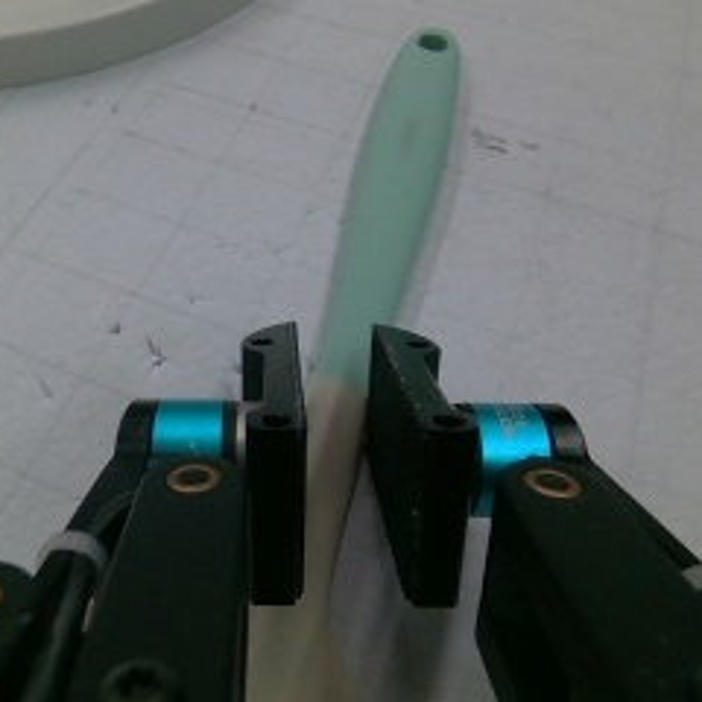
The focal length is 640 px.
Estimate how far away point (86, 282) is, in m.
0.13
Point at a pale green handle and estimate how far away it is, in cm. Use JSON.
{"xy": [402, 153], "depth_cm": 13.8}
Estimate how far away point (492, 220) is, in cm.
13.7
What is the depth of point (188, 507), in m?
0.06
